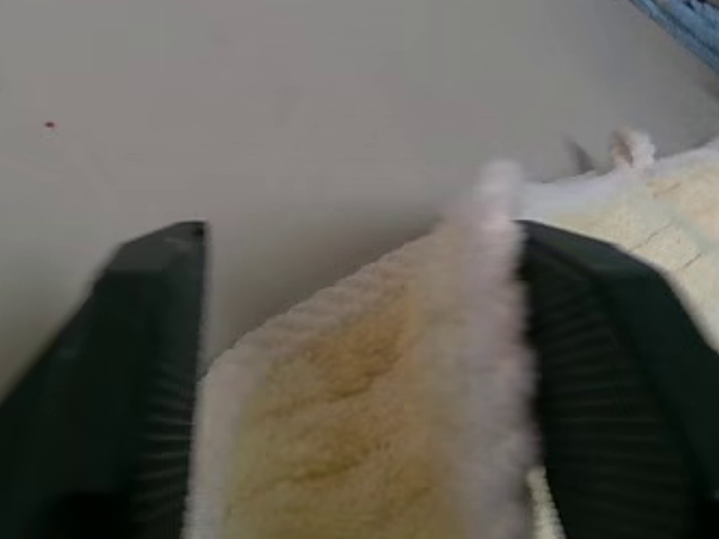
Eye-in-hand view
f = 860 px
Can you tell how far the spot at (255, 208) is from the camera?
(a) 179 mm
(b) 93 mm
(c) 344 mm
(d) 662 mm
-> (a)
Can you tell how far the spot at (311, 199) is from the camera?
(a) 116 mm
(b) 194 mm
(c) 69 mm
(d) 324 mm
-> (b)
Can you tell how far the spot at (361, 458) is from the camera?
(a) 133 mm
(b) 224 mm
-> (a)
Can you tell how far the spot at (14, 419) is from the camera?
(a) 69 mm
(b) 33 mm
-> (a)
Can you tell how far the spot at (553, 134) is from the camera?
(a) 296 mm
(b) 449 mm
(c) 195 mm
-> (a)
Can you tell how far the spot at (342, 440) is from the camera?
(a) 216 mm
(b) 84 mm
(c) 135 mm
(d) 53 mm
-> (c)
